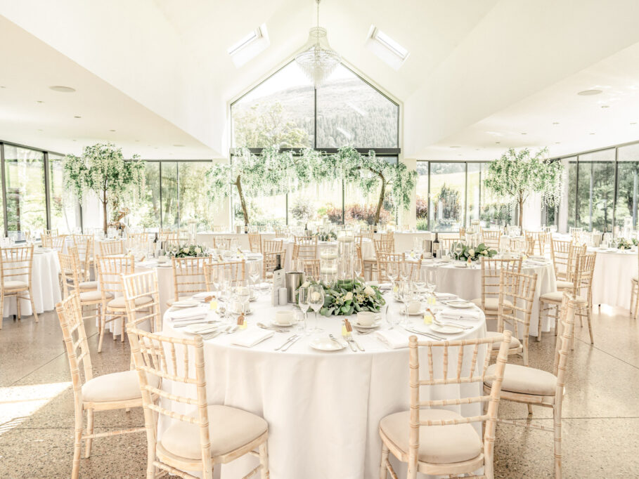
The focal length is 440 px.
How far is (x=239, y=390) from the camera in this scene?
7.79ft

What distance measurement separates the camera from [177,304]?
3.48 m

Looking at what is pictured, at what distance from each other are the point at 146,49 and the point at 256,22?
3408 millimetres

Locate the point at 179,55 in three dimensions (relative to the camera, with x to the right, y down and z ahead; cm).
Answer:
(-267, -351, 853)

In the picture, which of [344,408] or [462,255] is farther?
[462,255]

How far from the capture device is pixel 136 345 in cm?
212

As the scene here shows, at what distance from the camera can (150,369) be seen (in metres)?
2.10

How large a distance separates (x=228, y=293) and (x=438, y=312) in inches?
58.3

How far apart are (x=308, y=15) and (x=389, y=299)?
32.9ft

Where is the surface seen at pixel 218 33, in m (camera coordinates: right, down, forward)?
(-2.04, -4.18, 9.05)

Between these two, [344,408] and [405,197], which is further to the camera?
[405,197]

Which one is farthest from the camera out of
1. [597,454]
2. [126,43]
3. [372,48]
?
[372,48]

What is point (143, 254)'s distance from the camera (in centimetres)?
621

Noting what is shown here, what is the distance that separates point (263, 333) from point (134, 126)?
6958 millimetres

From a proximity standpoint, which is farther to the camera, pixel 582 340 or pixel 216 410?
pixel 582 340

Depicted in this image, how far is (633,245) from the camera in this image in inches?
292

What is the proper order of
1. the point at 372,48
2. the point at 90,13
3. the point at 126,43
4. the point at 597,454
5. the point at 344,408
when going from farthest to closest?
1. the point at 372,48
2. the point at 126,43
3. the point at 90,13
4. the point at 597,454
5. the point at 344,408

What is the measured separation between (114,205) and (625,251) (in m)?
10.8

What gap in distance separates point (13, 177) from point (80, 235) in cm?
238

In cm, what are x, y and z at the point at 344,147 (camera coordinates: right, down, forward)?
(71, -264, 1276)

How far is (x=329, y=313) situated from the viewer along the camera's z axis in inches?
120

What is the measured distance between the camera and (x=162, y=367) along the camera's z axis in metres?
2.09

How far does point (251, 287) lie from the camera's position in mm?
3552
